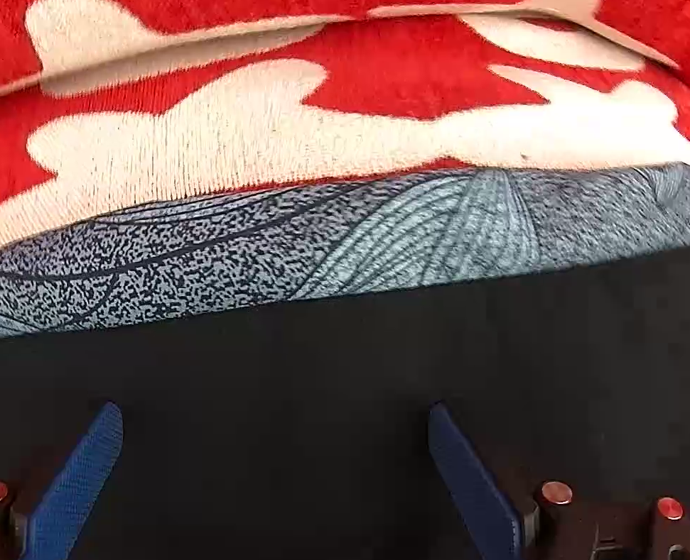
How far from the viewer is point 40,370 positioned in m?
0.11

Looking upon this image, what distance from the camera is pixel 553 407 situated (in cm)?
11.8

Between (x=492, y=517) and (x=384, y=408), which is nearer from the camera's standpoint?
(x=492, y=517)

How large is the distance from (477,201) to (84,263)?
0.374ft

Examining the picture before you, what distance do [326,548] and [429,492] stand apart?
32 millimetres

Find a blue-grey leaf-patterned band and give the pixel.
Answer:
[271,260]

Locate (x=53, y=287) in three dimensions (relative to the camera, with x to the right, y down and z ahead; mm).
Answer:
(-85, 2, 109)

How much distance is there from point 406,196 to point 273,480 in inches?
3.33

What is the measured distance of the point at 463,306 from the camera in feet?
0.41

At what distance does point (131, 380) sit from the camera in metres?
0.11

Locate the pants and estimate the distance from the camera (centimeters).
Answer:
(271, 402), 11.4 centimeters

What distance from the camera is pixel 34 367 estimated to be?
0.11m

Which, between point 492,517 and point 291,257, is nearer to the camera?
point 492,517

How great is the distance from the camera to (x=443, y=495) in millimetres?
109

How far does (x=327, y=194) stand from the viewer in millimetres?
115

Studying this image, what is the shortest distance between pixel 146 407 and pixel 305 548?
0.06m

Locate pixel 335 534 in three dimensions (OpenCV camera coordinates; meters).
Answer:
(0.000, 0.068, 0.103)

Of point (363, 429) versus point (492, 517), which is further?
point (363, 429)

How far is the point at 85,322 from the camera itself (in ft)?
0.38
